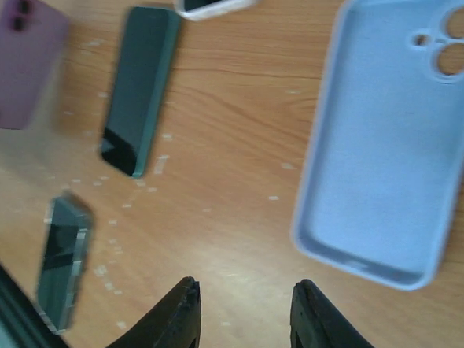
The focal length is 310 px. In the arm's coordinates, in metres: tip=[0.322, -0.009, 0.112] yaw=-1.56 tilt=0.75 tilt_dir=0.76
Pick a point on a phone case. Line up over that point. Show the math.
Phone case: pixel (396, 124)
Going straight down, the gripper lands at: (340, 246)
Offset right in the picture ≈ 0.032 m
Offset up in the picture ≈ 0.068 m
Picture right, in the arm's axes = (cos(yaw), sin(yaw)) = (cos(-1.56), sin(-1.56)) = (0.011, -1.000)
Picture up, in the arm's axes = (-sin(yaw), cos(yaw)) = (1.000, 0.011)
Move = offset right × picture right + offset up × picture up = 0.032 × (0.011, -1.000) + 0.068 × (1.000, 0.011) = (0.068, -0.031) m
Goal = tip + move = (0.322, -0.009) + (0.068, -0.031) = (0.390, -0.040) m
Length of the move = √(0.068² + (-0.031)²) = 0.075 m
Lined up to begin with (within 0.02 m)? 0.075 ≥ 0.02, so no
